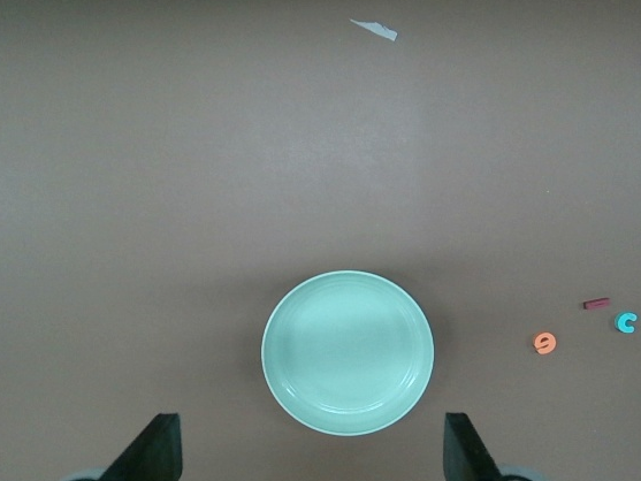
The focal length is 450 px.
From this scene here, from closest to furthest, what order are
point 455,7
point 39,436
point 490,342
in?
point 455,7, point 490,342, point 39,436

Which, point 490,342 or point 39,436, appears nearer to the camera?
point 490,342

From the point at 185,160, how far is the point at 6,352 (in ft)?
1.06

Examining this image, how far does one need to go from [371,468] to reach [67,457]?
0.38 meters

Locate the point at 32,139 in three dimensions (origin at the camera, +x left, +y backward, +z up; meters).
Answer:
(0.327, -0.524, 0.114)

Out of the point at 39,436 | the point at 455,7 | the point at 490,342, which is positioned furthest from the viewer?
the point at 39,436

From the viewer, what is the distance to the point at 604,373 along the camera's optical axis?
20.45 inches

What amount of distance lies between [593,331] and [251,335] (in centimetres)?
41.1

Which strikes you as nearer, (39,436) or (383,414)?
(383,414)

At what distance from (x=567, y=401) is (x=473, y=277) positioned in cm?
19.7

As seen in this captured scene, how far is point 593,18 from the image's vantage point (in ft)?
1.59

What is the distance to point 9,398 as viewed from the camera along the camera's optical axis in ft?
1.82

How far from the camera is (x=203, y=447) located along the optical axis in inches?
21.66

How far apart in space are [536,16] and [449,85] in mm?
121

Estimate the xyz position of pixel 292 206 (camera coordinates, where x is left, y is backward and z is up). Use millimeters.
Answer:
(31, -518, 39)

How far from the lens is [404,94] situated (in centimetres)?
50.1

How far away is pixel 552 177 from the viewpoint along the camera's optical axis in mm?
501

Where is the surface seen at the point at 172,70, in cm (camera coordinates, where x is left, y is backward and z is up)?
(16.5, -51.0, 18.9)

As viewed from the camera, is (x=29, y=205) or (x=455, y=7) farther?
(x=29, y=205)

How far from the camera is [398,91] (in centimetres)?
50.0

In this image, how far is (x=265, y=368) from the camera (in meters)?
0.51

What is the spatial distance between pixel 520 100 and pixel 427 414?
38.6 cm

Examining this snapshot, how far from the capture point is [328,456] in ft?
1.79
